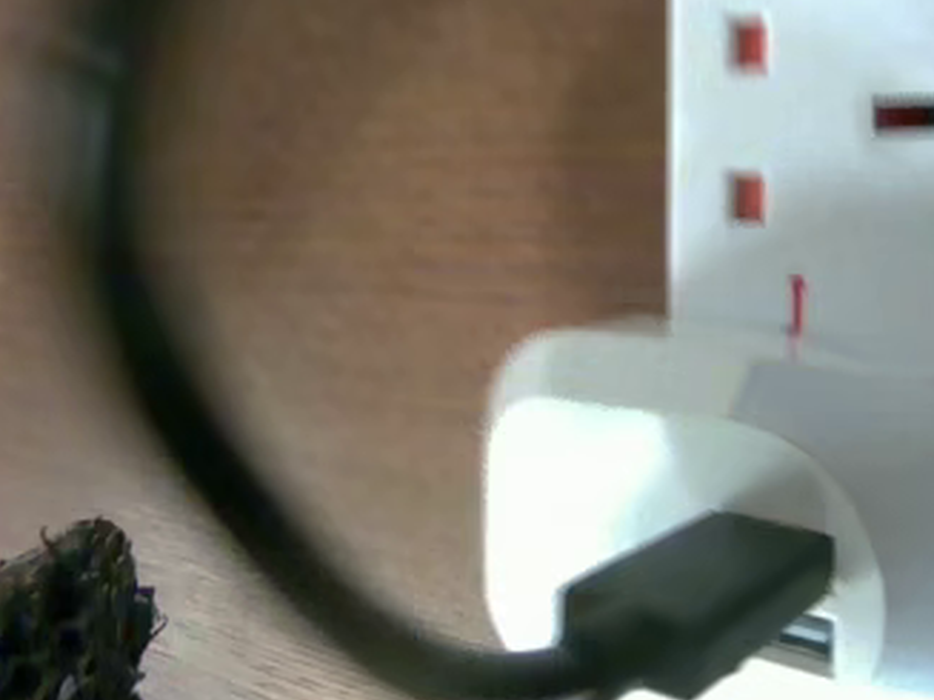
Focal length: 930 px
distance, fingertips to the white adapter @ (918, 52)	7.9 cm
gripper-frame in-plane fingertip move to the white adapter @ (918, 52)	4.4 cm to the right, 4.2 cm up
